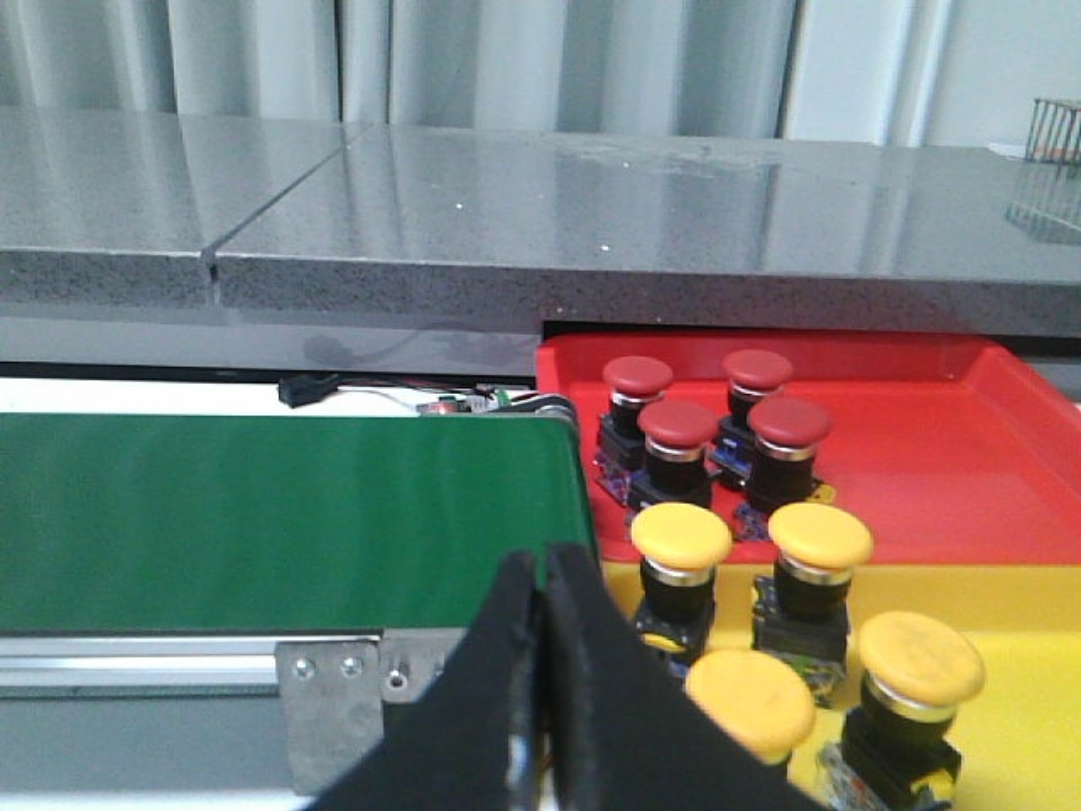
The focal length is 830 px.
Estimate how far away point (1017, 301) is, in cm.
56.3
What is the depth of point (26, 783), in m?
0.300
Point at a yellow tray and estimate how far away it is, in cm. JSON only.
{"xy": [1015, 734], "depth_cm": 33.1}
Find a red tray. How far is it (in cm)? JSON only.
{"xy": [951, 448], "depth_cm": 52.5}
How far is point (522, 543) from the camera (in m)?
0.320
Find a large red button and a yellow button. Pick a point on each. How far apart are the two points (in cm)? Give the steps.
Large red button: at (786, 421), depth ≈ 39.5 cm
Yellow button: at (681, 536), depth ≈ 31.4 cm
Difference across the image ≈ 7.5 cm
Depth difference = 39.5 - 31.4 = 8.1 cm
Distance = sqrt(difference across the image^2 + depth difference^2) = sqrt(7.5^2 + 8.1^2) = 11.0 cm
